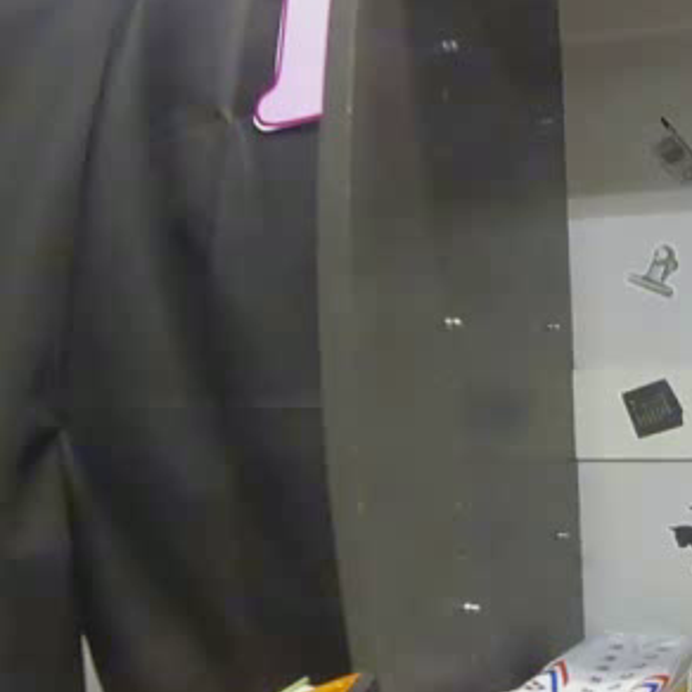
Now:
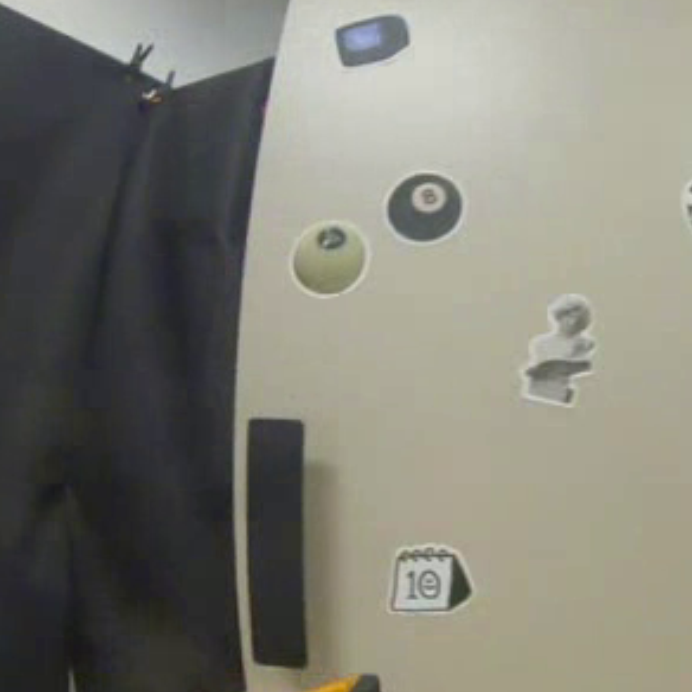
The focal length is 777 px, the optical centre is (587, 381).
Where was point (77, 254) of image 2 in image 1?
[53, 154]
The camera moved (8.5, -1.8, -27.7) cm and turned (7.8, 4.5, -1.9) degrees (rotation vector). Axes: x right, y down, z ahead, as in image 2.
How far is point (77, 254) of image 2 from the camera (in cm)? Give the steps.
Match in image 1: (53, 154)
Lens distortion: too large to triangulate
Depth by eye ~ 105.4 cm
